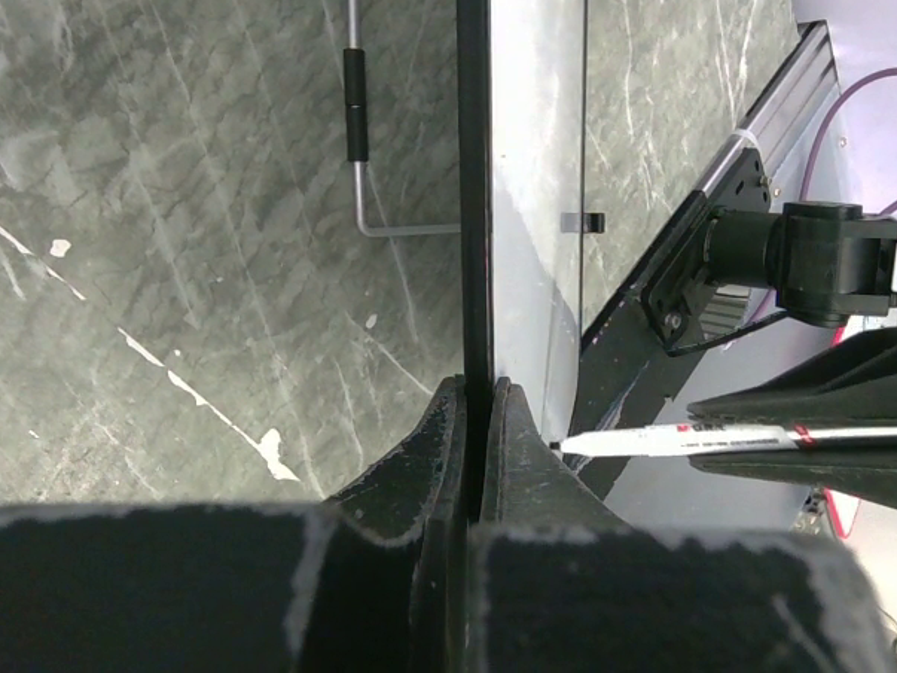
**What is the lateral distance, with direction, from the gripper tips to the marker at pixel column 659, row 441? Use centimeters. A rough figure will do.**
5 centimeters to the right

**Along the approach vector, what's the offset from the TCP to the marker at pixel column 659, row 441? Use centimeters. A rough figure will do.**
2 centimeters

